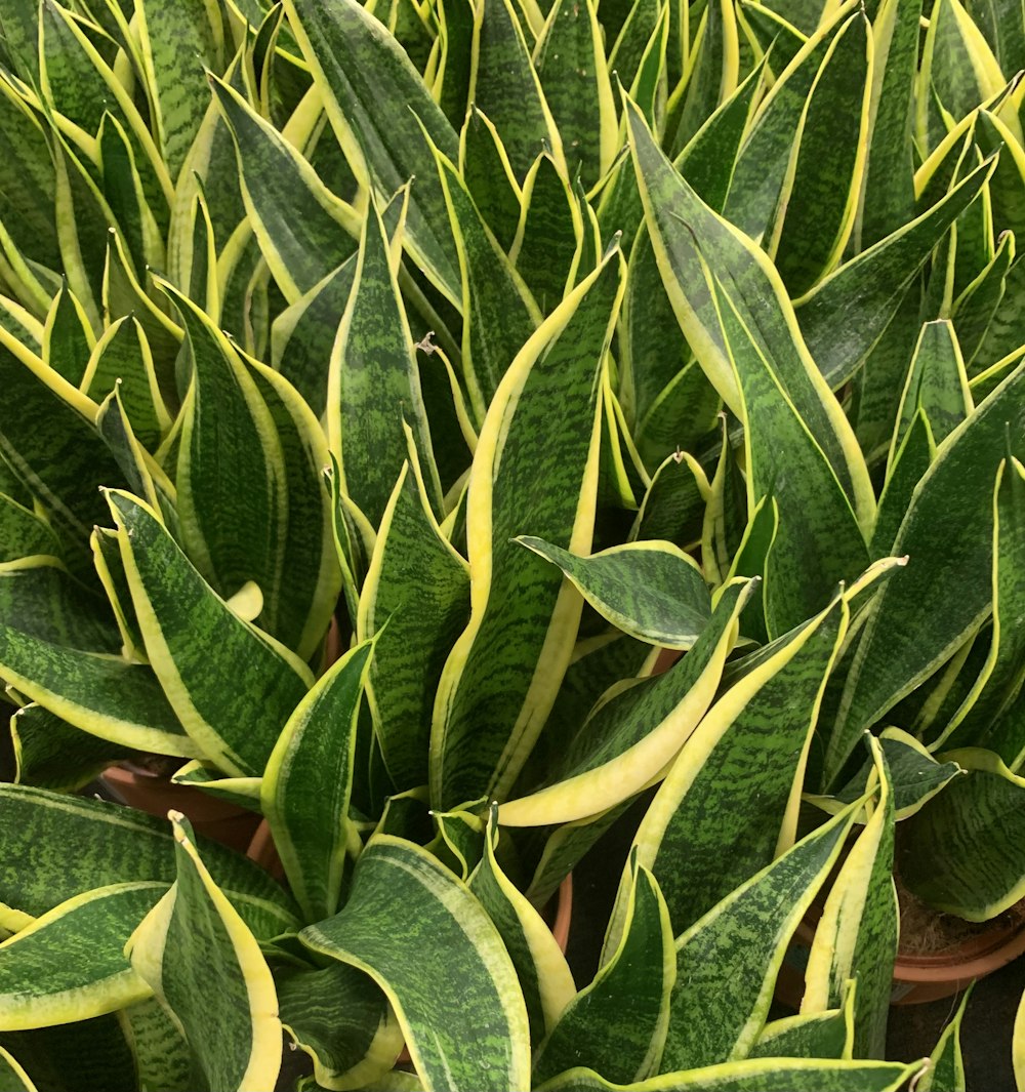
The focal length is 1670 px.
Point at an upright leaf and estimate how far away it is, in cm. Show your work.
Position in the image: (508, 574)
Opposite edges: (469, 797), (614, 251)
Size in the image = √((614 − 469)² + (797 − 251)²) = 565 px
Real size ≈ 26.0 cm
Depth = focal length × real size / size in the image = 1670 × 26.0 / 565 = 76.8 cm
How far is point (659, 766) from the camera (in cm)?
71.2
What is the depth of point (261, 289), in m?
0.980
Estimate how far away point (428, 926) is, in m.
0.718
